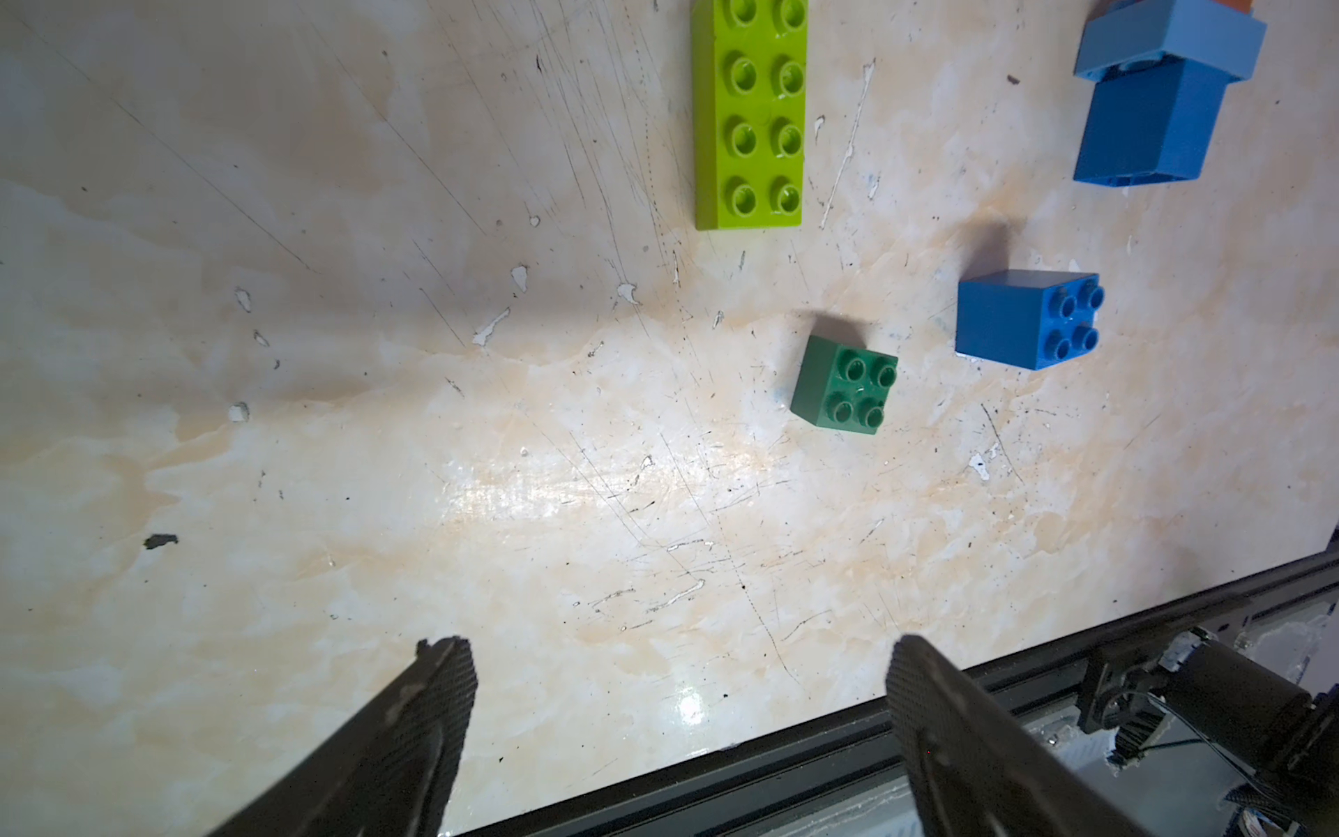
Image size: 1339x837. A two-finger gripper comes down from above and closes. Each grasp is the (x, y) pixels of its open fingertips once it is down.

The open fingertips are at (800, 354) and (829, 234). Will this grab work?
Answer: No

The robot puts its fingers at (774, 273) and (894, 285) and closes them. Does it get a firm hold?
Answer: No

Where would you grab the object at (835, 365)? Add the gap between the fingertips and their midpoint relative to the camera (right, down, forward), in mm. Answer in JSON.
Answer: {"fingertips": [[783, 468], [882, 294]], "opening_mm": 79, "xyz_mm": [66, -8, 198]}

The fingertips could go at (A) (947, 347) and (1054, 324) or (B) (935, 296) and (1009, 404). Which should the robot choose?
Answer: A

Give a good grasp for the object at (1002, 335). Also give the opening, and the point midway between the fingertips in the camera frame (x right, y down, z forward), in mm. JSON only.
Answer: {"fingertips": [[1008, 395], [1048, 216]], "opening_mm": 78, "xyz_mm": [165, -40, 219]}

